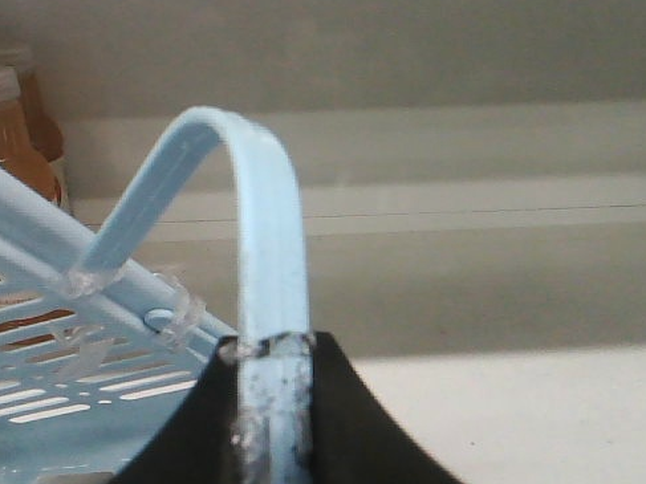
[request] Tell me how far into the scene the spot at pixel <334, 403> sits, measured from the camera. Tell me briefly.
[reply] The spot at pixel <334, 403> sits 94 millimetres from the camera.
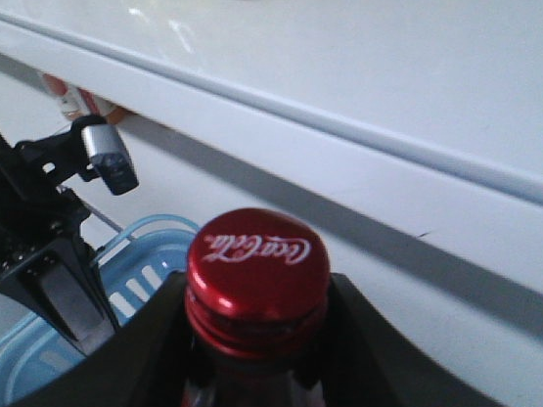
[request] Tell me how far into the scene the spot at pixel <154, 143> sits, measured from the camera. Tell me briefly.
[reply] The spot at pixel <154, 143> sits 746 millimetres from the camera.
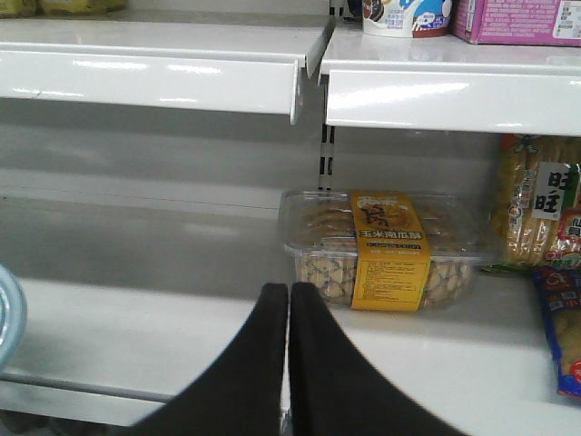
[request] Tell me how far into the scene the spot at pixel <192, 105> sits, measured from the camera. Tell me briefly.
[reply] The spot at pixel <192, 105> sits 265 millimetres from the camera.
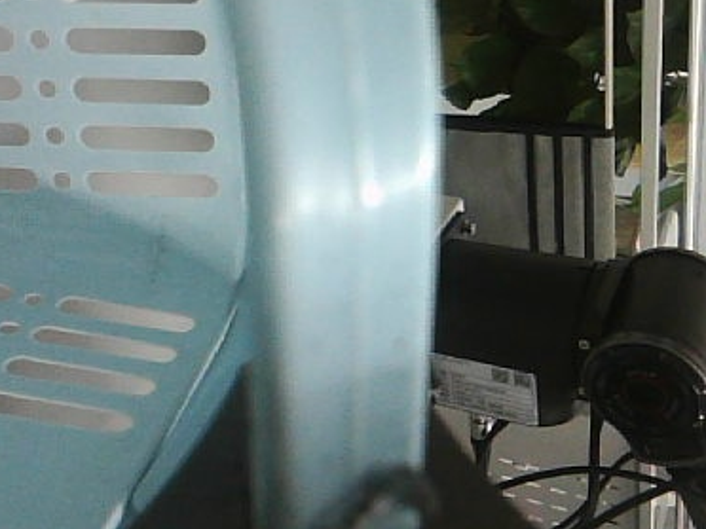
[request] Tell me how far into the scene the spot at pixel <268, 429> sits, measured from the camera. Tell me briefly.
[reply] The spot at pixel <268, 429> sits 77 millimetres from the camera.
